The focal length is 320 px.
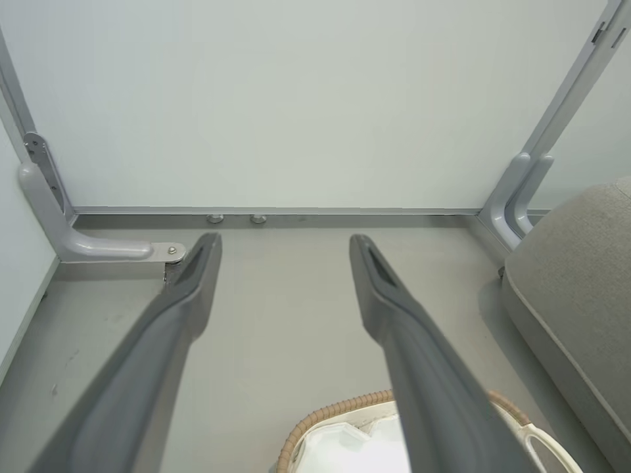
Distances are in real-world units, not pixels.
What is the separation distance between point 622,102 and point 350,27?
62.6 centimetres

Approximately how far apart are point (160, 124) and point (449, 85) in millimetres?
513

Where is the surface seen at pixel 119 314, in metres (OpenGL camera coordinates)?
(-0.338, -0.136, -0.523)

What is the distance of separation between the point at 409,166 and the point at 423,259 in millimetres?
222

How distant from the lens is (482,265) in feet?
2.611

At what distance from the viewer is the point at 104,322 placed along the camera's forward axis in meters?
0.505

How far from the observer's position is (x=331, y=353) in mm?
558

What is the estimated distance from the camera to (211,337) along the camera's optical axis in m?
0.529

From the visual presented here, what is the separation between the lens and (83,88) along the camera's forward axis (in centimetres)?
43.9

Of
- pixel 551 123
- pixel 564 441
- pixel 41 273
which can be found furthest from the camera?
pixel 551 123

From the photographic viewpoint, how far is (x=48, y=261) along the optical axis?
455 mm

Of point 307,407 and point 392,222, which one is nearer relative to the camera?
point 307,407

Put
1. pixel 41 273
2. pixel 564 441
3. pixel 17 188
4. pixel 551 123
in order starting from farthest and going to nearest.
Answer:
pixel 551 123 > pixel 564 441 > pixel 41 273 > pixel 17 188

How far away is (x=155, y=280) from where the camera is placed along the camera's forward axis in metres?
0.587

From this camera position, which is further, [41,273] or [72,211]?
[72,211]

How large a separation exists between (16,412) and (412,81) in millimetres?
796

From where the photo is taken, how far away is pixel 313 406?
0.488 metres

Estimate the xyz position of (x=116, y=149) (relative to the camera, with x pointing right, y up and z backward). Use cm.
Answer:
(-34.7, 15.3, -51.8)

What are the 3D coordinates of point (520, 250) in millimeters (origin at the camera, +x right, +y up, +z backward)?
(359, -24, -603)

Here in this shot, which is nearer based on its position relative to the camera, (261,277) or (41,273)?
(41,273)

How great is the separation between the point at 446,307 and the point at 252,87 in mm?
560

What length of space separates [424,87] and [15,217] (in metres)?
0.670

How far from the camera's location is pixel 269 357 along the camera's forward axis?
0.530 meters
